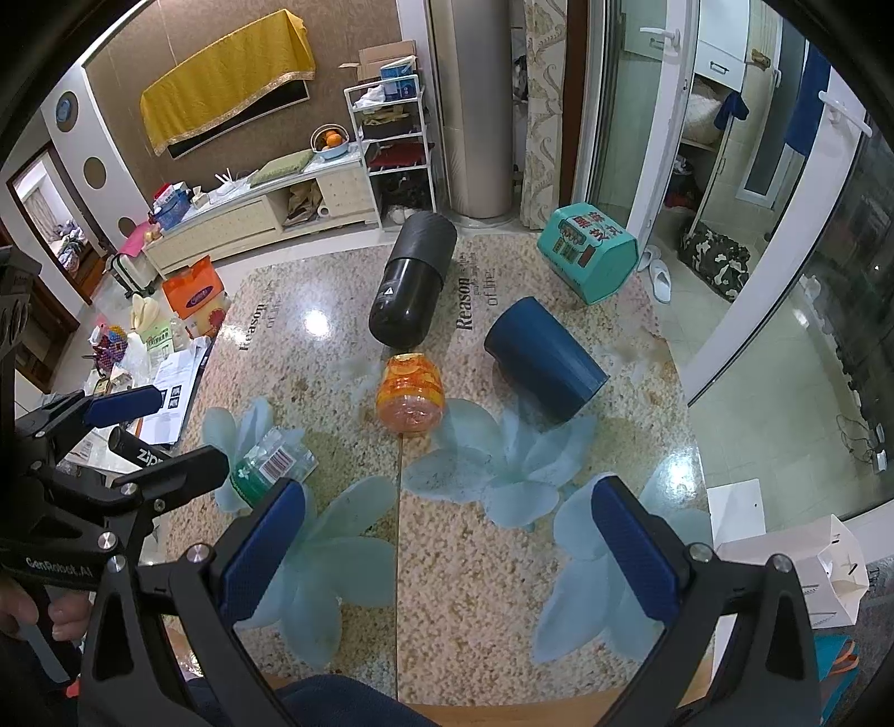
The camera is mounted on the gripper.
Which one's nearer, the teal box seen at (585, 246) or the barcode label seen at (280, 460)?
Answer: barcode label
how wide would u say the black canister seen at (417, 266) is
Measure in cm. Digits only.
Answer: 6.7
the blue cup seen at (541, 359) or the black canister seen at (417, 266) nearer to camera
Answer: blue cup
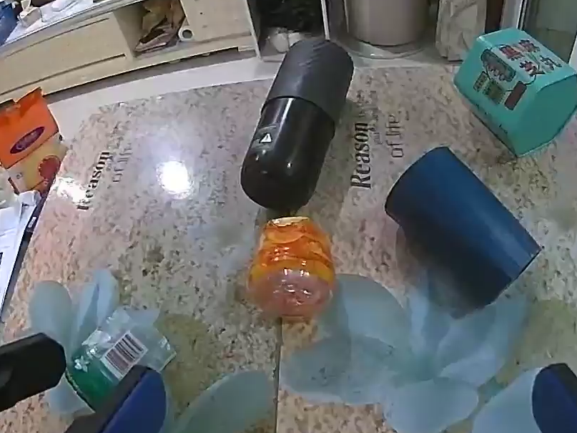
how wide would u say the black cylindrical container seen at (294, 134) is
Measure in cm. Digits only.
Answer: 6.9
